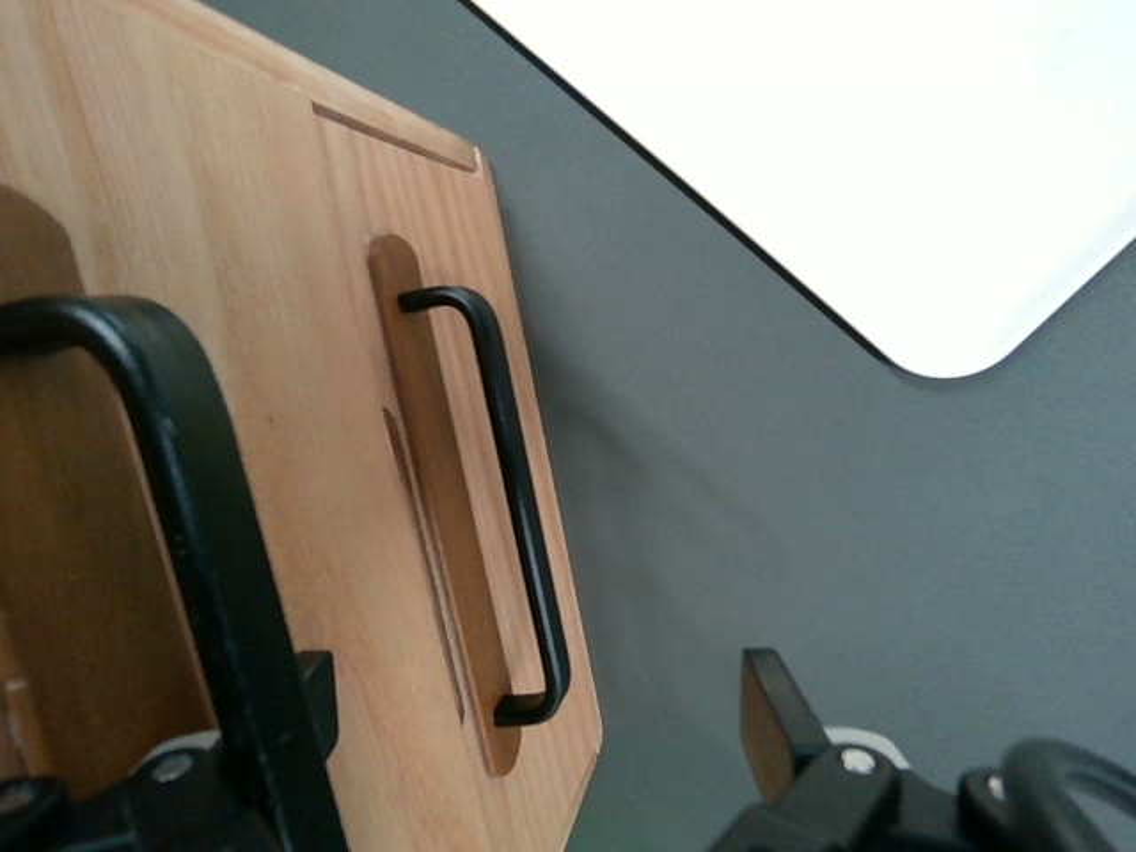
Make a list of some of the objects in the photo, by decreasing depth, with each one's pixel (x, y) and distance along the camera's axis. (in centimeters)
white panel: [943, 174], 30.4 cm
wooden cabinet: [185, 160], 16.2 cm

